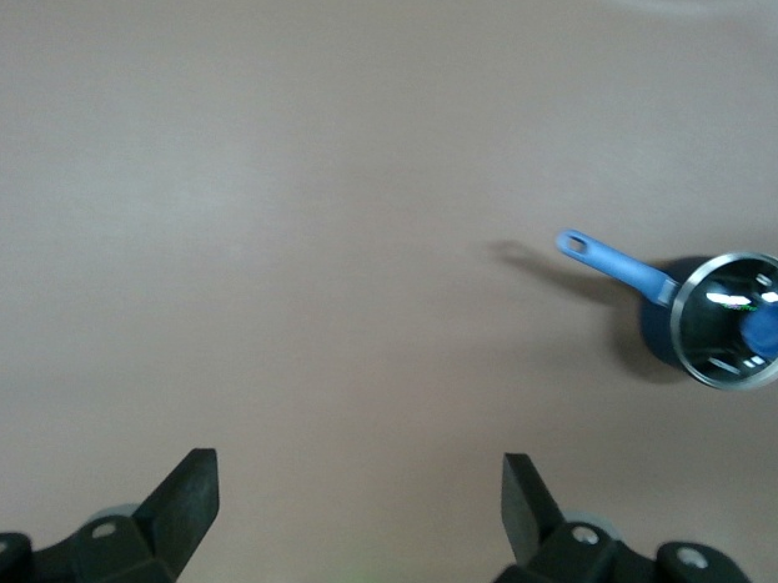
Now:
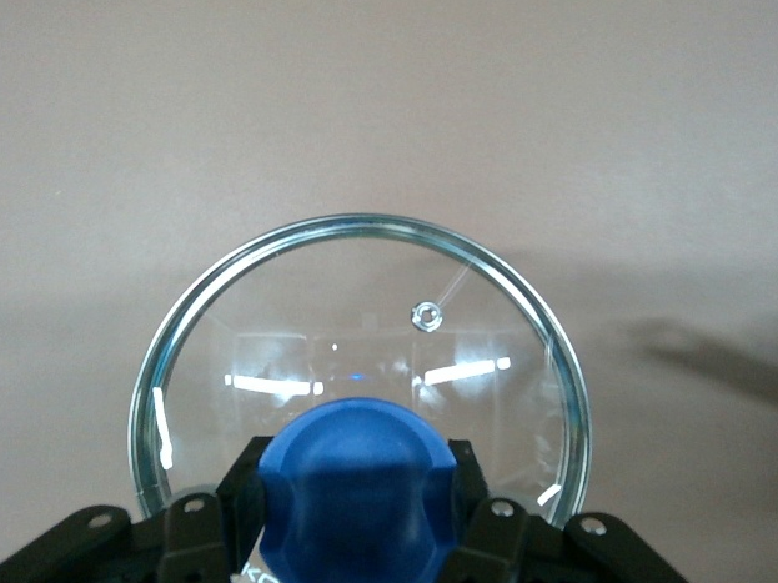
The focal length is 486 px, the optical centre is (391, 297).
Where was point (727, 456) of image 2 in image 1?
[540, 315]
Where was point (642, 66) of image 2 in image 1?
[495, 100]
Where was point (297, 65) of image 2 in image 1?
[305, 93]
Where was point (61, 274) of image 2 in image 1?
[165, 210]
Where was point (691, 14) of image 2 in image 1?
[520, 73]
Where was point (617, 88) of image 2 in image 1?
[482, 111]
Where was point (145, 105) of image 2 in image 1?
[216, 113]
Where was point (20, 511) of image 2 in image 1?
[140, 350]
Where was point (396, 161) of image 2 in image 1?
[360, 149]
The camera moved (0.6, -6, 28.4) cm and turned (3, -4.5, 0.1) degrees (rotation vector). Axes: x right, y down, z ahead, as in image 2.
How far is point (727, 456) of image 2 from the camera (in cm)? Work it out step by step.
In image 1: (540, 315)
Lens distortion: small
Without the rotation = (540, 315) rotated by (-3, 4.5, -0.1) degrees = (584, 341)
Parallax in x = 584 − 727 = -143 px
Pixels from centre = 584 − 391 = 193 px
Depth = (focal length × move right − pixels from centre × move ahead) / parallax = (486 × 0.6 − 193 × 28.4) / (-143) = (291.6 − 5481.2) / (-143) = -5189.6 / (-143) = 36.3 cm
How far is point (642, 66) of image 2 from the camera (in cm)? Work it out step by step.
In image 1: (495, 100)
Lens distortion: small
Without the rotation = (495, 100) rotated by (-3, 4.5, -0.1) degrees = (533, 125)
Parallax in x = 533 − 642 = -109 px
Pixels from centre = 533 − 391 = 142 px
Depth = (focal length × move right − pixels from centre × move ahead) / parallax = (486 × 0.6 − 142 × 28.4) / (-109) = (291.6 − 4032.8) / (-109) = -3741.2 / (-109) = 34.3 cm
